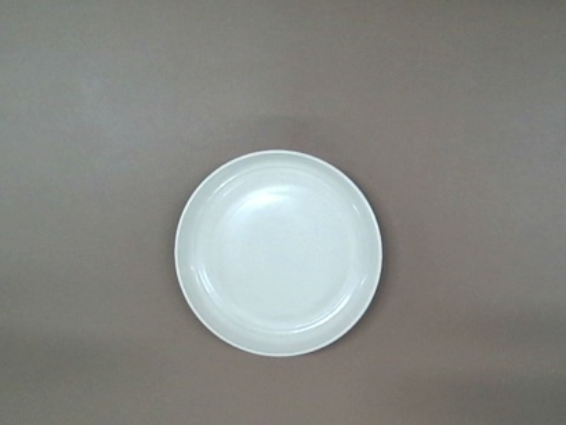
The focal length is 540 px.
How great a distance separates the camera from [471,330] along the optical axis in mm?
515

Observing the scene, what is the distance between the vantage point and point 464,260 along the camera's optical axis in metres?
0.513

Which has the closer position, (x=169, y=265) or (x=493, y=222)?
(x=493, y=222)

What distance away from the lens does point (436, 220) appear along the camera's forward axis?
1.691ft

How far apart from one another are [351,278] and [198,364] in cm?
18.4

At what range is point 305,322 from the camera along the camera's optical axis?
1.736 feet

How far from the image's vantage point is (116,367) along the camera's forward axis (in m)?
0.561

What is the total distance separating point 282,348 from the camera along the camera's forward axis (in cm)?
52.3

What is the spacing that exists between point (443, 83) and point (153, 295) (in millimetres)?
356

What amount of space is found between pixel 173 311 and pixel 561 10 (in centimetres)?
47.4

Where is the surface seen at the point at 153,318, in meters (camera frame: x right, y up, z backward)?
(-0.133, -0.110, -0.553)

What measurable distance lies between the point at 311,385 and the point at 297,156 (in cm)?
23.2

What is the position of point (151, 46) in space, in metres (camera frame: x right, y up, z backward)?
(-0.127, 0.160, -0.542)

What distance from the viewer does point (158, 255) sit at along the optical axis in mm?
550

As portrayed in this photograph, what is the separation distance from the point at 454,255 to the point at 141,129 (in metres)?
0.334

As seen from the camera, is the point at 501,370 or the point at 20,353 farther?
the point at 20,353

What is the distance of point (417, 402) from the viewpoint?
524 mm

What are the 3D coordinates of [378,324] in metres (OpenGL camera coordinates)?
(0.096, -0.113, -0.526)

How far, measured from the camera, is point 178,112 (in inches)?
21.31

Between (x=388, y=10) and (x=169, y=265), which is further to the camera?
(x=169, y=265)

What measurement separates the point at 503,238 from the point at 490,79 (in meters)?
0.152
